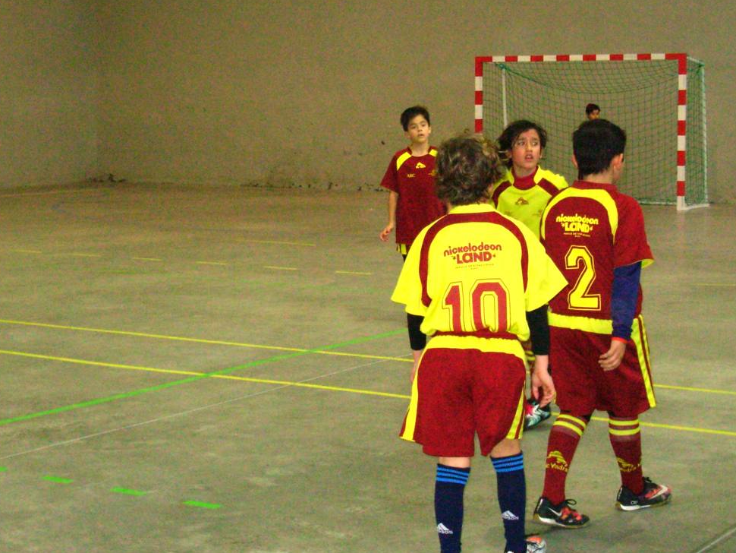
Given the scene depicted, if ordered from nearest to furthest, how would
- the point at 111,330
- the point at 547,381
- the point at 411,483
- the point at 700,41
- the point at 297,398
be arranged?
1. the point at 547,381
2. the point at 411,483
3. the point at 297,398
4. the point at 111,330
5. the point at 700,41

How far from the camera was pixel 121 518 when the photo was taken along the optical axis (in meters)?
4.39

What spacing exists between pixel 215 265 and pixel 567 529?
7.72m

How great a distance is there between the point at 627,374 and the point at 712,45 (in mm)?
15148

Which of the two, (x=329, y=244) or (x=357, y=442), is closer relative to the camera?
(x=357, y=442)

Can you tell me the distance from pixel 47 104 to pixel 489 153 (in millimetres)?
21212

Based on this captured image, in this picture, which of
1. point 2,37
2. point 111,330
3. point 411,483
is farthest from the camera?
point 2,37

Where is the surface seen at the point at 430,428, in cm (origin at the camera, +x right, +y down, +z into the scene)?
(19, 47, 360)

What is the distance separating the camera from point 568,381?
430cm

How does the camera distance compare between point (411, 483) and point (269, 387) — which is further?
point (269, 387)

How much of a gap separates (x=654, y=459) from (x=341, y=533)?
1.64m

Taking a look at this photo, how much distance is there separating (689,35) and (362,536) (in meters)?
15.8

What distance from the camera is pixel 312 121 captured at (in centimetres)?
2201

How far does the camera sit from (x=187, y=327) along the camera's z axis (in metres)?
8.29

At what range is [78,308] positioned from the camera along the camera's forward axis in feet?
30.0

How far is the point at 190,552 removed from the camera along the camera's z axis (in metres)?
4.03

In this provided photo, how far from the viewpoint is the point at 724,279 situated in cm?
1036

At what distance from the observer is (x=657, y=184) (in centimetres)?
1855

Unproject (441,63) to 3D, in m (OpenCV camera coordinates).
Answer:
(1.30, -3.78, 20.57)

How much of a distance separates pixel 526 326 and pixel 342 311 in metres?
5.37

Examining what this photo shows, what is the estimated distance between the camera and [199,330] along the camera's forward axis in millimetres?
8177

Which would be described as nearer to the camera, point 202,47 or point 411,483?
point 411,483

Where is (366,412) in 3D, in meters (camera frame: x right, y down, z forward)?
(-0.01, 0.69, 5.95)
